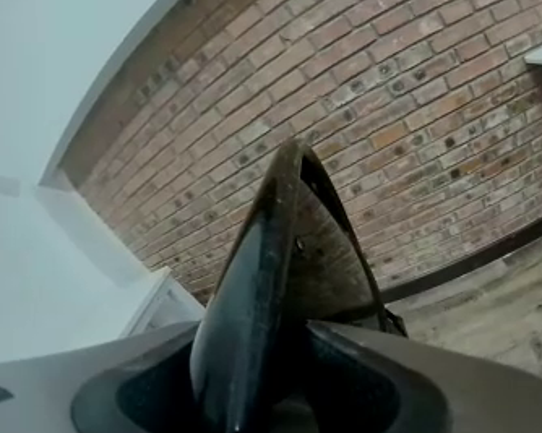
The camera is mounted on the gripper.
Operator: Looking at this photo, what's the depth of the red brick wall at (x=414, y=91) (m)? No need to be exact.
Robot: 0.60 meters
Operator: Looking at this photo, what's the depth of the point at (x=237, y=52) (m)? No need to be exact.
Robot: 0.63 meters
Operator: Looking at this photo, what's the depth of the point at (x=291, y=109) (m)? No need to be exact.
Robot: 0.69 meters
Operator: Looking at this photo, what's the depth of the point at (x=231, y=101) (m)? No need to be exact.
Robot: 0.71 meters
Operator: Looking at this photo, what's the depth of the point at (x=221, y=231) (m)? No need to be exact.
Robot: 0.99 meters
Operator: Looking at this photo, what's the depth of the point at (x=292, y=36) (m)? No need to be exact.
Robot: 0.58 meters
